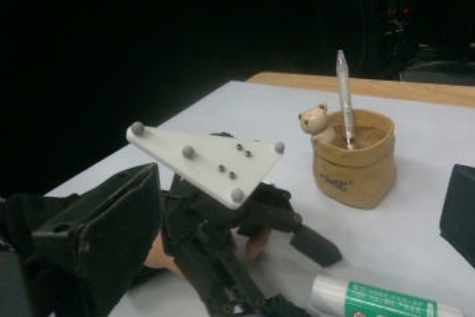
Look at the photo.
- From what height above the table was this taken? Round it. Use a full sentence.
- The camera is 9 inches above the table.
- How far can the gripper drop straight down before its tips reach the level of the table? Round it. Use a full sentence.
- The fingertips are 6 inches off the table.
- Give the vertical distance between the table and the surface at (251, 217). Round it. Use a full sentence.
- Measured up from the table, the surface at (251, 217) is at 3 inches.
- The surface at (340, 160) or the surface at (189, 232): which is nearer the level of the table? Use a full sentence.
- The one that's lower is the surface at (340, 160).
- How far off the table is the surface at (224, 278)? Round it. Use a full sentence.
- Measured up from the table, the surface at (224, 278) is at 3 inches.
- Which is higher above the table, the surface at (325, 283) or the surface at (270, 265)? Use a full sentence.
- The one that's higher is the surface at (325, 283).
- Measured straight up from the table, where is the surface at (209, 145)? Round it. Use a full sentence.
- Measured up from the table, the surface at (209, 145) is at 6 inches.
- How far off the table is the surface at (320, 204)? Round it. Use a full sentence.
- Relative to the table, the height of the surface at (320, 204) is 0 inches.
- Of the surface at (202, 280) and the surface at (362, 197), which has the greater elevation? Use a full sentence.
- Of the surface at (202, 280) and the surface at (362, 197), the surface at (202, 280) is higher.
